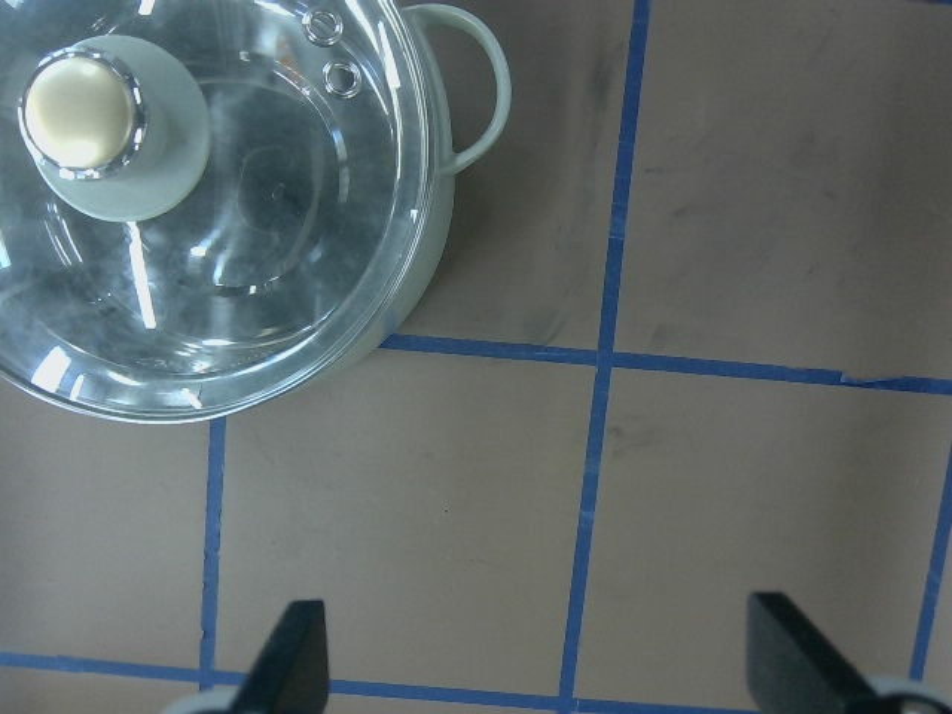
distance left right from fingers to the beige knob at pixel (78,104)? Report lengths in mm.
148 mm left.
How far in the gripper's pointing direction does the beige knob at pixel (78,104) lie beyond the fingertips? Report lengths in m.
0.085 m.
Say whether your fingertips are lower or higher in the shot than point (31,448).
Lower.
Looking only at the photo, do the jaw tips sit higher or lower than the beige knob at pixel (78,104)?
Lower.
